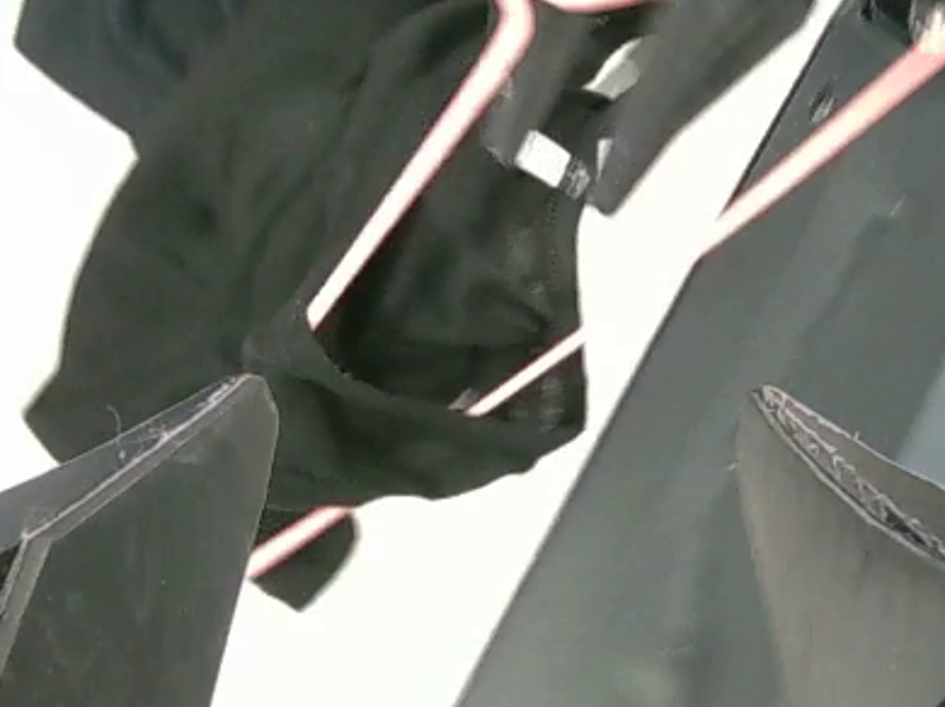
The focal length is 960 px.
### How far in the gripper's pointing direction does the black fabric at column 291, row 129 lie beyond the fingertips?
Approx. 18.2 centimeters.

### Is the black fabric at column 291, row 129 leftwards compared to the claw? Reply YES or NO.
YES

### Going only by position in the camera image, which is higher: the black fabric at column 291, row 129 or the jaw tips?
The black fabric at column 291, row 129.

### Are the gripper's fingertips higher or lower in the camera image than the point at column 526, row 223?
Lower.

